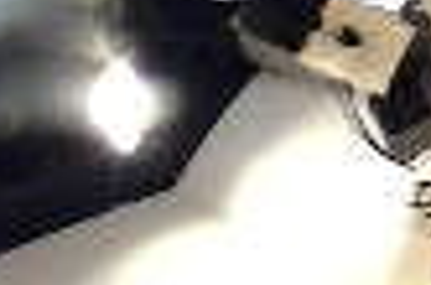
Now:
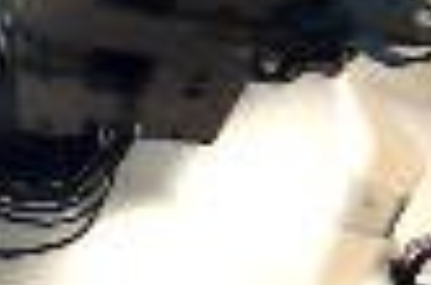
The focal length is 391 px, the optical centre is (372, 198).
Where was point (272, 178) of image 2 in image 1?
[326, 193]
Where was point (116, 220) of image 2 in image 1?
[175, 237]
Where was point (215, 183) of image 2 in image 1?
[272, 199]
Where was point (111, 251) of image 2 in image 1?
[170, 267]
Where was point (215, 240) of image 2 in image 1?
[273, 254]
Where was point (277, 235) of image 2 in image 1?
[333, 248]
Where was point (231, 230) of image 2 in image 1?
[287, 244]
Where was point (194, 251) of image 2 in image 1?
[253, 265]
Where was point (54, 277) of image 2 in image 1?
out of view
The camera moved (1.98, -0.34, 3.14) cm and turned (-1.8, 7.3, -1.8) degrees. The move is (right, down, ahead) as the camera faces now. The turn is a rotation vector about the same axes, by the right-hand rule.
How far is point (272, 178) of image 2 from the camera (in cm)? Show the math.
Same point in image 1: (326, 193)
Lens distortion: small
Corrected for the turn = (326, 193) rotated by (1.8, -7.3, 1.8) degrees = (275, 178)
Shift in x = 275 − 272 = 3 px, too small to triangulate
Estimated depth ≈ 241.1 cm
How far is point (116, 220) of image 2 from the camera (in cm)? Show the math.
Same point in image 1: (175, 237)
Lens distortion: too large to triangulate
Estimated depth ≈ 204.8 cm
